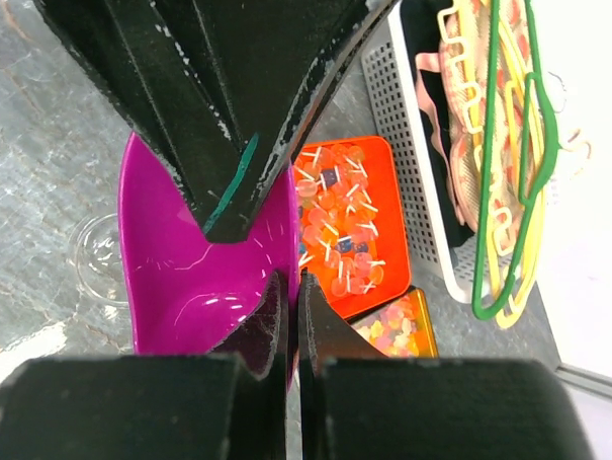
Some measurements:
Relative to the camera, the magenta scoop @ (171,276) sits at a depth of 15.0 cm.
Relative to the camera, the point at (594,187) sits at a depth of 55.3 cm.
Relative to the camera, the point at (287,198) sits at a depth of 12.4 cm.
Relative to the camera, the point at (69,21) sits at a depth of 7.7 cm.
Relative to the camera, the point at (256,16) sits at a depth of 7.5 cm.
Relative to the camera, the point at (179,385) sits at a depth of 3.3 cm.
